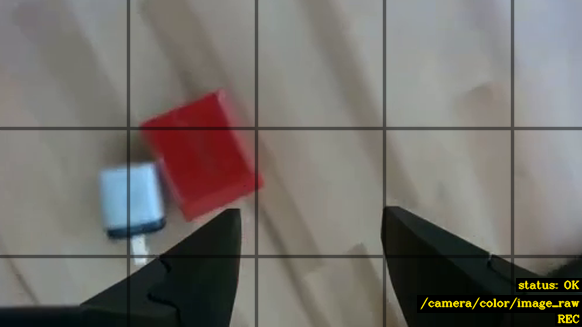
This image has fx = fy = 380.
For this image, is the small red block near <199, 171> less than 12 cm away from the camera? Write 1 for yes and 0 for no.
0
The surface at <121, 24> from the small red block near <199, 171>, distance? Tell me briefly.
approx 8.8 cm
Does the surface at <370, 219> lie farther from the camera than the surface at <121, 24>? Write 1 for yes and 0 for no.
1
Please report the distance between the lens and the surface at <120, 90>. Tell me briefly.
20.1 cm.
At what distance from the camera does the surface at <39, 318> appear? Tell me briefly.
3.5 cm from the camera.
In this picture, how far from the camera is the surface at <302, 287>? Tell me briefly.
23.9 cm.
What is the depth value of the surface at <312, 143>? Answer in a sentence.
It's 22.8 cm away.
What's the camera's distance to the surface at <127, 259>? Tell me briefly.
About 21.3 cm from the camera.
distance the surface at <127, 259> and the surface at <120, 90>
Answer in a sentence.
It comes to 9.4 cm.
